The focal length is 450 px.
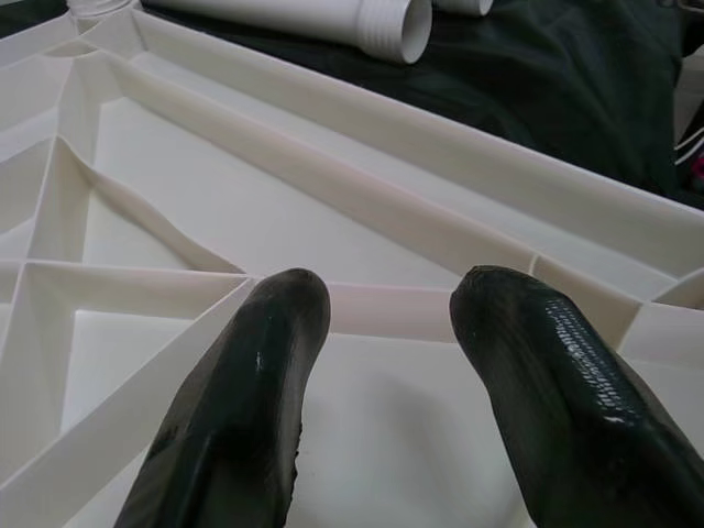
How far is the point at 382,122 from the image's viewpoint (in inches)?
8.35

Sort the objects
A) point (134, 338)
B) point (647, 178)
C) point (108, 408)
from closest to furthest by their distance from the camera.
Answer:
point (108, 408), point (134, 338), point (647, 178)

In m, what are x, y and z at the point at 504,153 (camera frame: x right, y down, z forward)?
(0.060, -0.044, 0.181)

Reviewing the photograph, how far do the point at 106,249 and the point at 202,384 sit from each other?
146mm

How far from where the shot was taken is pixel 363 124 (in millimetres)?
219

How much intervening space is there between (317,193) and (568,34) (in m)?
0.23

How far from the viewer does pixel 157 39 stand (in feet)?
0.95

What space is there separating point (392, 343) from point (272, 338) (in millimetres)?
73

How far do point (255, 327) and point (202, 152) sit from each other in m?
0.18

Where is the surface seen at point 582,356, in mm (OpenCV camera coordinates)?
(31, 13, 62)

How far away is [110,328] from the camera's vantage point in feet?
0.52

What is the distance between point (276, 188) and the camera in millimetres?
204

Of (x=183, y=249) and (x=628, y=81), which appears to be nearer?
(x=183, y=249)

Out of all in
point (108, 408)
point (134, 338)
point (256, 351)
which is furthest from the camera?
point (134, 338)

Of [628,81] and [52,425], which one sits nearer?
[52,425]

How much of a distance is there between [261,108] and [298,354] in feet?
0.68

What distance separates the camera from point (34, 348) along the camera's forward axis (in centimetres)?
13.8

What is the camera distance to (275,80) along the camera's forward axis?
24.2 cm

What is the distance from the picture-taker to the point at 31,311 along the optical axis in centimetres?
14.1

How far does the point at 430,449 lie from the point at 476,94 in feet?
0.70

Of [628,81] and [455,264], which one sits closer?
[455,264]

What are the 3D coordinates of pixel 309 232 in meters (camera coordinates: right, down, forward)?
(-0.020, -0.012, 0.185)

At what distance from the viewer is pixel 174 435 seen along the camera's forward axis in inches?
2.29
